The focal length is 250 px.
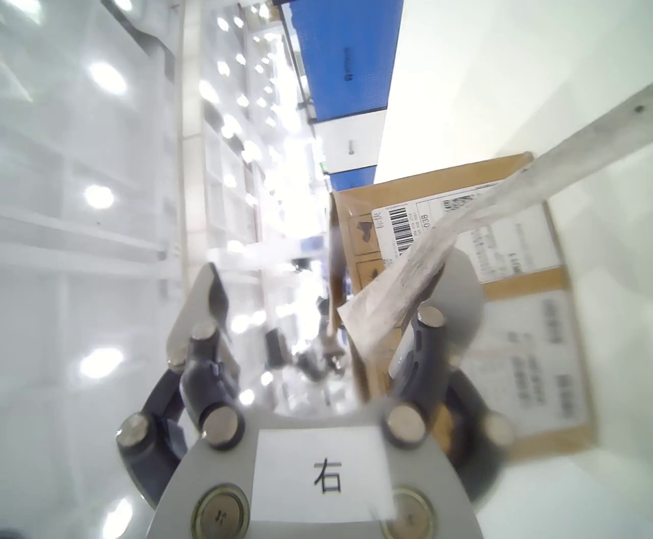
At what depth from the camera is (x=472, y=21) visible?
20.7cm

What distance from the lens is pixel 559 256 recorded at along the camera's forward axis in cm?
17.3

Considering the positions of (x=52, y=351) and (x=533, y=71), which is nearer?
(x=533, y=71)

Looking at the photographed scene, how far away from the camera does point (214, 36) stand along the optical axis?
7.211 m

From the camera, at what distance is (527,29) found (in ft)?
0.498

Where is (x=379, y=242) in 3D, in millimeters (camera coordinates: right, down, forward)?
(48, -16, 200)

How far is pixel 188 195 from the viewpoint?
5.697 metres

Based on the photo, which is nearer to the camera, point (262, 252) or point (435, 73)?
point (435, 73)

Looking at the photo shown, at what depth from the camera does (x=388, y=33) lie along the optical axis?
2.170 meters

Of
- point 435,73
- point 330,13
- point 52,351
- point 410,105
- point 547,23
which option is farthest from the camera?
point 52,351

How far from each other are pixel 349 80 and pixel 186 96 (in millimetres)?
5397

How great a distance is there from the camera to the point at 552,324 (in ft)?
0.581

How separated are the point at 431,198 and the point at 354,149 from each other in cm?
415.2

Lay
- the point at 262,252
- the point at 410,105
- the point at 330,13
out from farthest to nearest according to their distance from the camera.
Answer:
the point at 262,252 > the point at 330,13 > the point at 410,105

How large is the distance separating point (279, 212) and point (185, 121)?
3.208 metres

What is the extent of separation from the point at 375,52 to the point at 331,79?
51.5 cm

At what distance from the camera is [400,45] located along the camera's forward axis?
39.7 centimetres

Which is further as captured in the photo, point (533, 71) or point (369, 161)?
point (369, 161)

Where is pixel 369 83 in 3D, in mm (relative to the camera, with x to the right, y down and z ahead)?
(567, -2038, 2730)

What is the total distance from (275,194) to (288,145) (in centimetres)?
149.0

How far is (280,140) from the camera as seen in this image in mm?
7259

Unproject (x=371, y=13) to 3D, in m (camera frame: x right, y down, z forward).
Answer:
(0.442, -2.144, 1.971)

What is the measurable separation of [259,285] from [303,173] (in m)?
3.499
